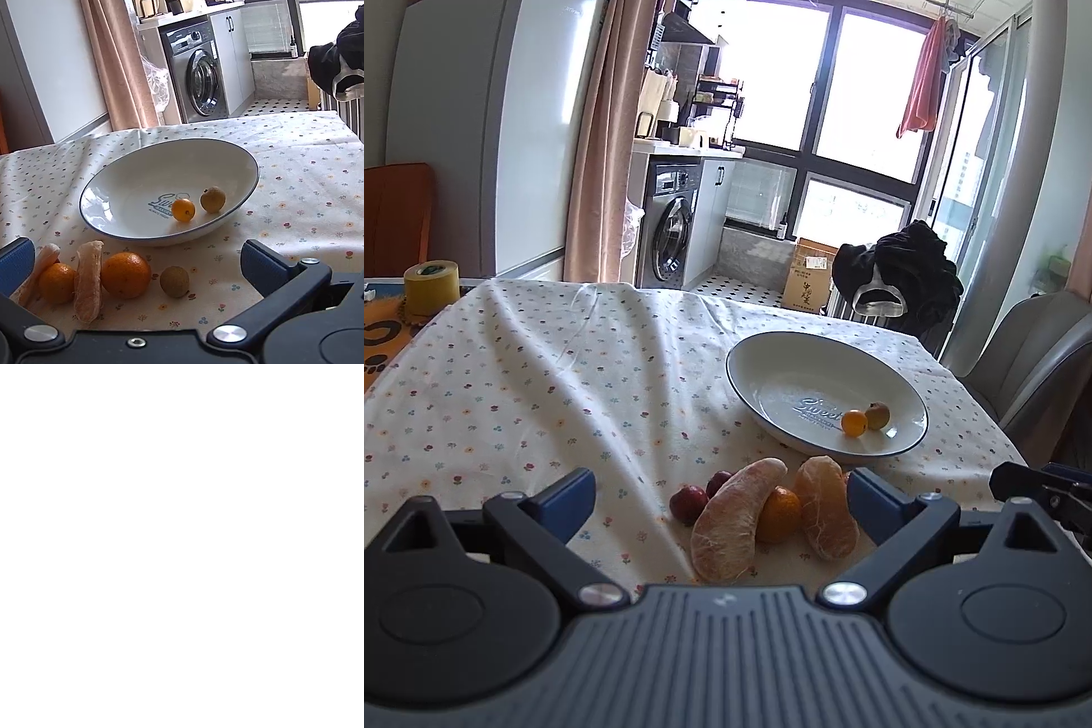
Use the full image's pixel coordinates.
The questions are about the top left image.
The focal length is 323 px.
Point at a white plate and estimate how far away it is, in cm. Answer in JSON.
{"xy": [127, 181], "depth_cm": 42.4}
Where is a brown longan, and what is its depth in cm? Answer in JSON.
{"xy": [174, 281], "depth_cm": 24.9}
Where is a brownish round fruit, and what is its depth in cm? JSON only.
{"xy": [212, 199], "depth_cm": 32.9}
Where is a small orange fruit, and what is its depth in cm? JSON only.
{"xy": [183, 210], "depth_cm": 32.9}
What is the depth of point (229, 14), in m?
2.290
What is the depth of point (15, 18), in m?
1.005
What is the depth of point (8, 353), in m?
0.048
